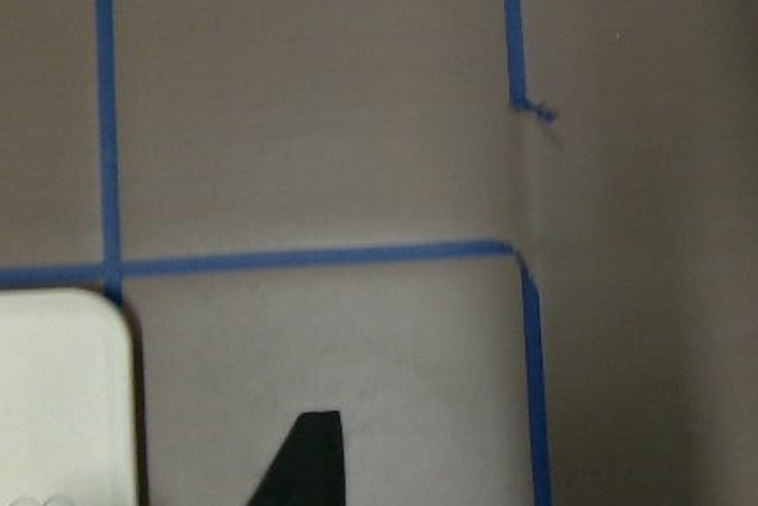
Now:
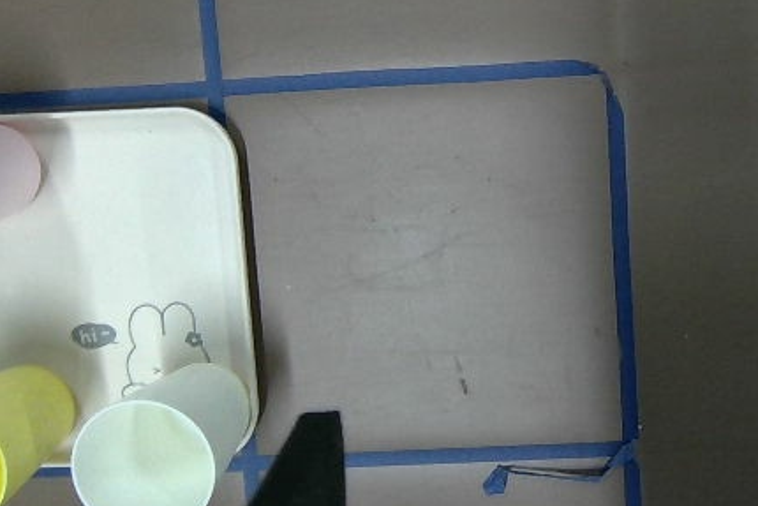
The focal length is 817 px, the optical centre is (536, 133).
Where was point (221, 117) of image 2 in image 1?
[118, 299]
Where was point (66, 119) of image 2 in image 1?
out of view
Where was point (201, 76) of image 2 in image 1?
[99, 257]
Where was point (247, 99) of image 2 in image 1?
[147, 281]
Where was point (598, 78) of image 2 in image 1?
[513, 259]
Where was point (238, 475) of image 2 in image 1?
out of view
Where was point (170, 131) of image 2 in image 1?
[60, 314]
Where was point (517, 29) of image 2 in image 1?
[431, 207]
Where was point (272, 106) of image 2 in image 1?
[173, 287]
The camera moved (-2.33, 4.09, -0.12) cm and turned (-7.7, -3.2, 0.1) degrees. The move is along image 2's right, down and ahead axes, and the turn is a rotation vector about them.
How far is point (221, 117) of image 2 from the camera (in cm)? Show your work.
In image 1: (118, 299)
Lens distortion: small
Without the rotation = (118, 299) rotated by (7.7, 3.2, -0.1) degrees = (181, 185)
Shift in y = 185 - 117 = 68 px
Pixels from centre = 185 - 133 = 52 px
Depth = (focal length * move down - pixels from centre * move ahead) / shift = (817 * 4.09 - 52 * (-0.12)) / 68 = (3341.53 - (-6.24)) / 68 = 3347.77 / 68 = 49.2 cm
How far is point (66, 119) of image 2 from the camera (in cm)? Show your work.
In image 1: out of view, so can't triangulate
Estimated depth ≈ 49.7 cm
